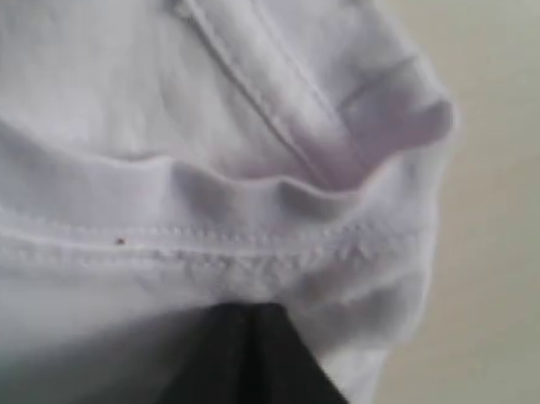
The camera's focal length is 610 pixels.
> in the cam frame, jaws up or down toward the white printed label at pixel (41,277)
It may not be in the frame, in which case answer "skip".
skip
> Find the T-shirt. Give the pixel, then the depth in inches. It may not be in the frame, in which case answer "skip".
(36,92), 4 in
